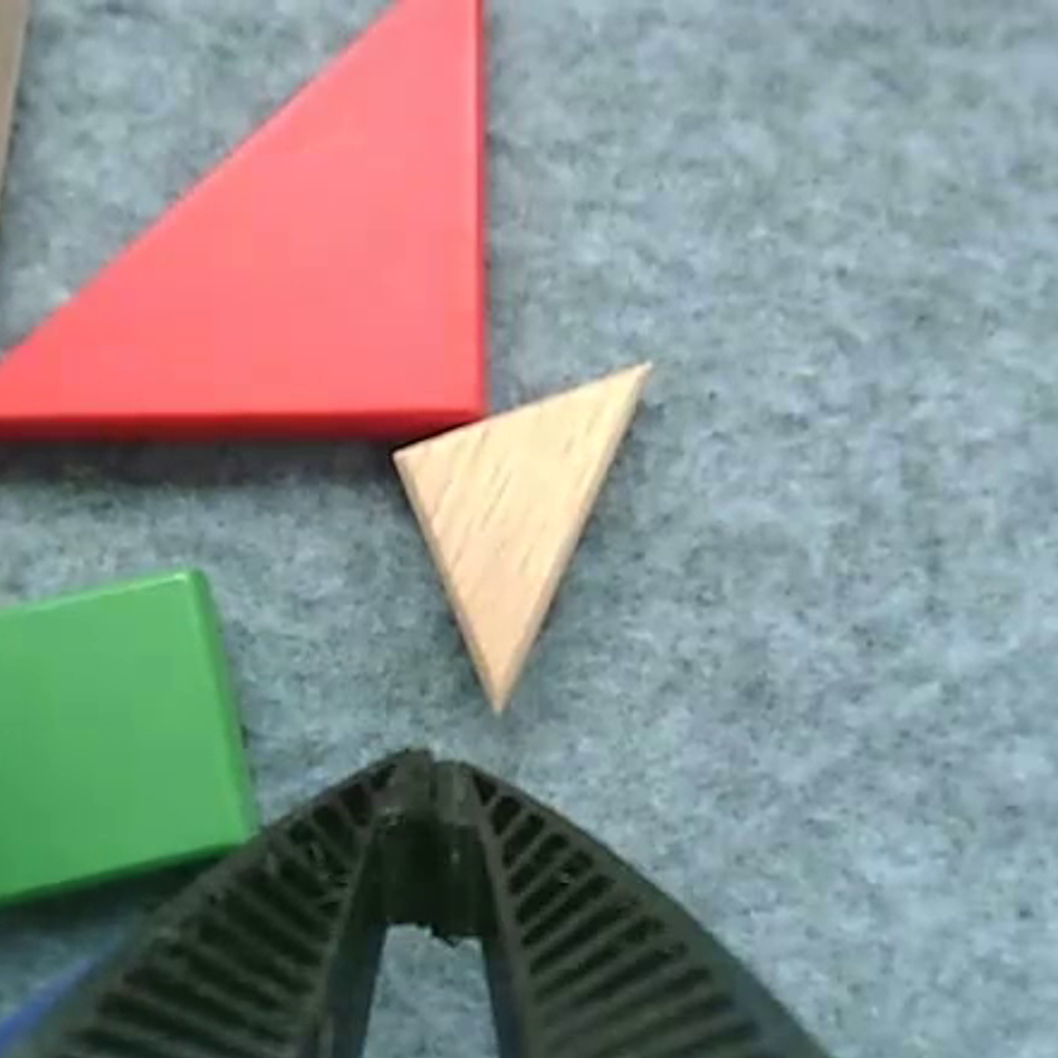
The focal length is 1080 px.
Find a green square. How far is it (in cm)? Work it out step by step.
Position in the image: (82, 732)
Edge pixels: (50, 599), (110, 878)
Apparent span = sqrt((110 - 50)**2 + (878 - 599)**2) = 285 px
Physical span ~ 3.4 cm
Distance = focal length * physical span / apparent span = 1080 * 3.4 / 285 = 12.9 cm
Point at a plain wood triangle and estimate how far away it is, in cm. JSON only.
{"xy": [519, 493], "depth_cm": 13.1}
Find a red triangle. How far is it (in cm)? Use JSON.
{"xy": [293, 274], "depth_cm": 13.7}
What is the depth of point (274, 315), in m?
0.136
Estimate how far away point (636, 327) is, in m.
0.146
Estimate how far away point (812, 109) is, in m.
0.151
